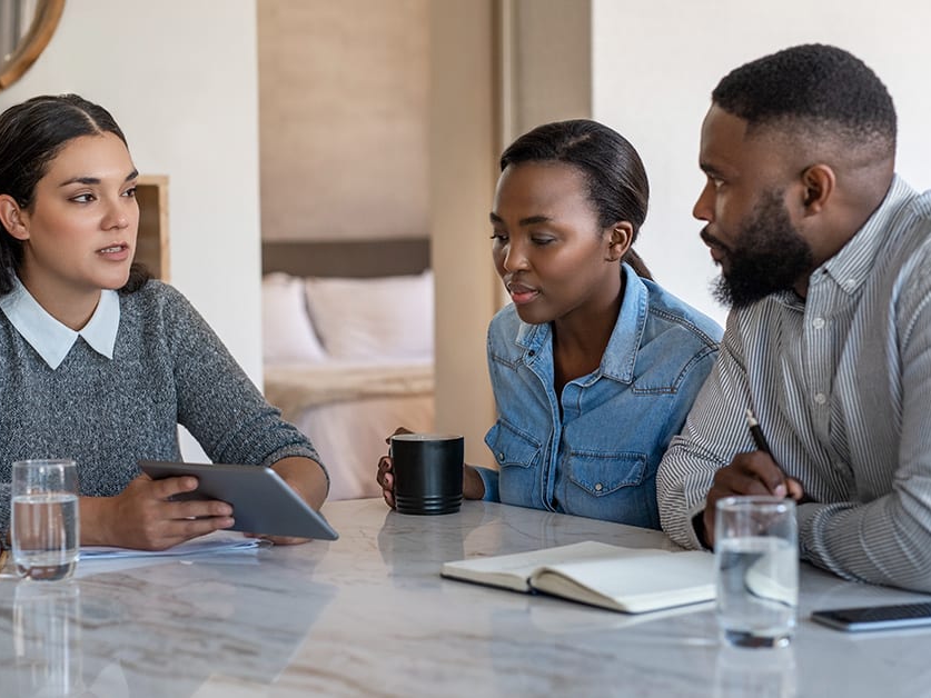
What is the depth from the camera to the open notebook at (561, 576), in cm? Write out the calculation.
Opposite edges: (440, 568), (715, 594)
Physical span across the view ~ 24.8 cm
Apparent span = sqrt((715 - 440)**2 + (594 - 568)**2) = 276 px
Focal length ~ 1380 px
Distance from the camera = focal length * physical span / apparent span = 1380 * 24.8 / 276 = 124.0 cm
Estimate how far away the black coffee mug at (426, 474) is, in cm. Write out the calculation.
Opposite edges: (425, 434), (425, 515)
Physical span across the view ~ 10.0 cm
Apparent span = 515 - 434 = 81 px
Distance from the camera = focal length * physical span / apparent span = 1380 * 10.0 / 81 = 170.4 cm
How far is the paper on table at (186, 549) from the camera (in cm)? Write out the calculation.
Opposite edges: (79, 553), (261, 541)
Physical span across the view ~ 19.9 cm
Apparent span = sqrt((261 - 79)**2 + (553 - 541)**2) = 182 px
Distance from the camera = focal length * physical span / apparent span = 1380 * 19.9 / 182 = 150.9 cm
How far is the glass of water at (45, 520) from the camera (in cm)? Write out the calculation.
Opposite edges: (45, 459), (45, 580)
Physical span across the view ~ 11.8 cm
Apparent span = 580 - 459 = 121 px
Distance from the camera = focal length * physical span / apparent span = 1380 * 11.8 / 121 = 134.6 cm
